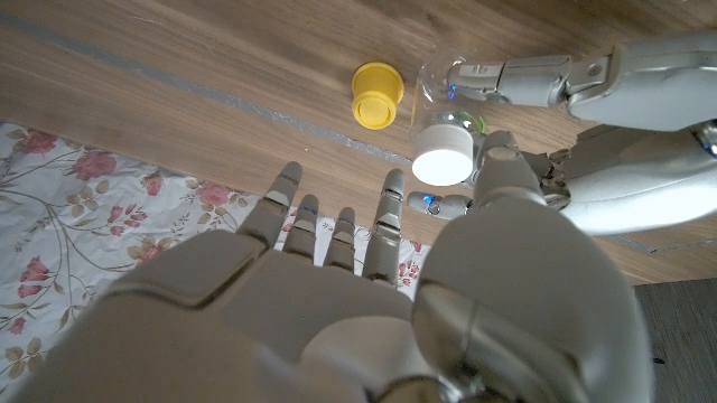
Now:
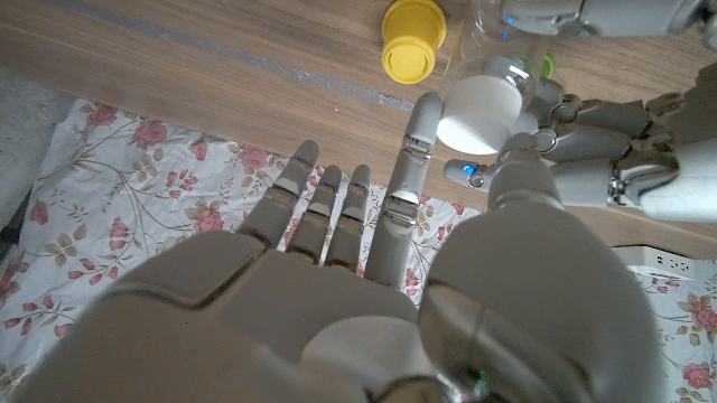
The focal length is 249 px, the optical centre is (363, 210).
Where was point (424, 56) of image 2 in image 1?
[387, 108]
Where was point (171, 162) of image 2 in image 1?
[118, 196]
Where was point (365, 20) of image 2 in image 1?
[337, 76]
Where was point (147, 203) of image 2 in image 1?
[79, 240]
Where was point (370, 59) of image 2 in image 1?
[340, 108]
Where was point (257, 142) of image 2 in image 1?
[219, 178]
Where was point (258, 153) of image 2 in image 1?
[218, 190]
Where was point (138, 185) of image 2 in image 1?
[71, 220]
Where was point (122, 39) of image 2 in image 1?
[87, 69]
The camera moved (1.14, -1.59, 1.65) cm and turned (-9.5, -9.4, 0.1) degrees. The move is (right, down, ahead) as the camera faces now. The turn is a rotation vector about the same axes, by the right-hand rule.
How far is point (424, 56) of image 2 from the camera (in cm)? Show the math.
Same point in image 1: (387, 108)
Lens distortion: small, but non-square pixels can throw off triangulation
Depth by eye: about 19.8 cm
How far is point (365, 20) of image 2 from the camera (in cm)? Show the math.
Same point in image 1: (337, 76)
Lens distortion: small, but non-square pixels can throw off triangulation
Depth by eye: about 21.7 cm
